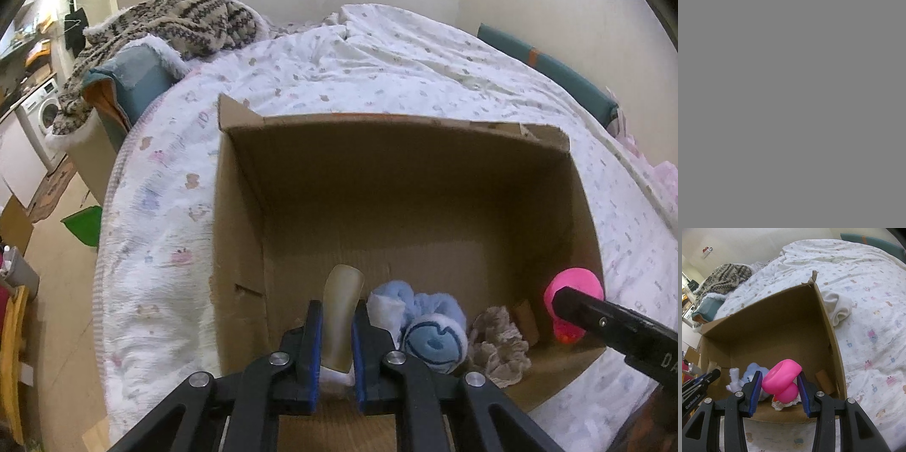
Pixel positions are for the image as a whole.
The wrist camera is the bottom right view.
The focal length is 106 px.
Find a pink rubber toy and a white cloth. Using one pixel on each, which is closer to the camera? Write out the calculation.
Pink rubber toy: pixel (782, 378), depth: about 10.1 cm
White cloth: pixel (838, 307), depth: about 19.8 cm
Compare the depths: 10.1 < 19.8
Closer: pink rubber toy
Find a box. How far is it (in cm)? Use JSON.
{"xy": [774, 324], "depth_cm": 24.1}
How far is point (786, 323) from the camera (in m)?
0.242
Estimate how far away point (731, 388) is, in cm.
20.2
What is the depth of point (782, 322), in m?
0.236
